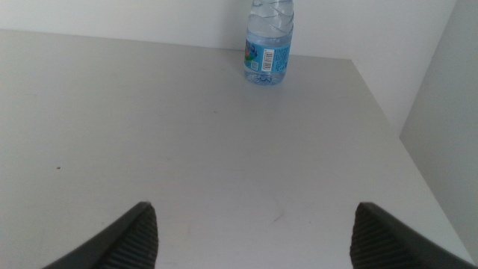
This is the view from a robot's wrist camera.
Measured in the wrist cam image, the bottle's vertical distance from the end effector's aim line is 60 mm up.
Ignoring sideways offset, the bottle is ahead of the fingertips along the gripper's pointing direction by 391 mm.
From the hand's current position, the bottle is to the right.
